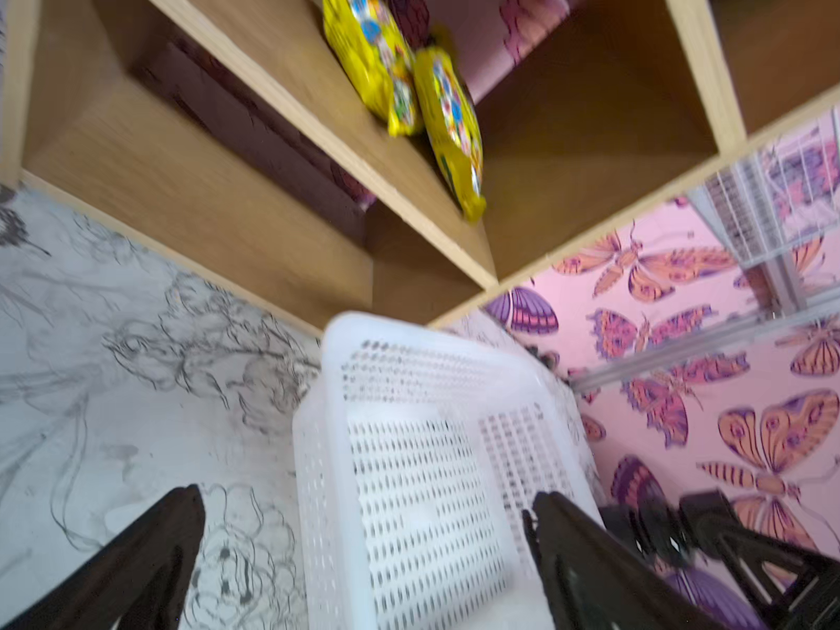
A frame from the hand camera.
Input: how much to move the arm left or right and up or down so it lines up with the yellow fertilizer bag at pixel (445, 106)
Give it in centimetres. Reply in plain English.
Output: Before approaching the yellow fertilizer bag at pixel (445, 106), the arm must first move 5.2 centimeters to the right and 9.5 centimeters up.
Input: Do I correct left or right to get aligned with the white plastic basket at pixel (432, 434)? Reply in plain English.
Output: The white plastic basket at pixel (432, 434) is positioned to the gripper's right.
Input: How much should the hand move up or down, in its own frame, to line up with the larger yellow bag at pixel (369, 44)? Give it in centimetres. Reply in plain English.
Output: The up/down move of the end effector in its own frame that lines it up with the larger yellow bag at pixel (369, 44) is 12.9 centimeters up.
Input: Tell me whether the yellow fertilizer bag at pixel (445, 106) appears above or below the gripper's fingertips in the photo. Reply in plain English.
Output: The yellow fertilizer bag at pixel (445, 106) appears above the gripper's fingertips in the photo.
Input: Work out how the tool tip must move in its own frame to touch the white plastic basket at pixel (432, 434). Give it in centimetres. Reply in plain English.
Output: In the end effector's frame, the offset from the fingertips to the white plastic basket at pixel (432, 434) is 7.2 centimeters to the right, 21.5 centimeters down and 23.8 centimeters forward.
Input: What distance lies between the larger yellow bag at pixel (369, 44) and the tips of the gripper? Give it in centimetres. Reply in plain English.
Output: The distance from the fingertips to the larger yellow bag at pixel (369, 44) is 25.6 centimeters.
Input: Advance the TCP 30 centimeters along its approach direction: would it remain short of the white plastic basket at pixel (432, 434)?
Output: No
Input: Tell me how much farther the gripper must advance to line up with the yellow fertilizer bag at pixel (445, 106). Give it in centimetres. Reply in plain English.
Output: Projected onto the approach axis, the distance from the fingertips to the yellow fertilizer bag at pixel (445, 106) comes to 21.1 centimeters.
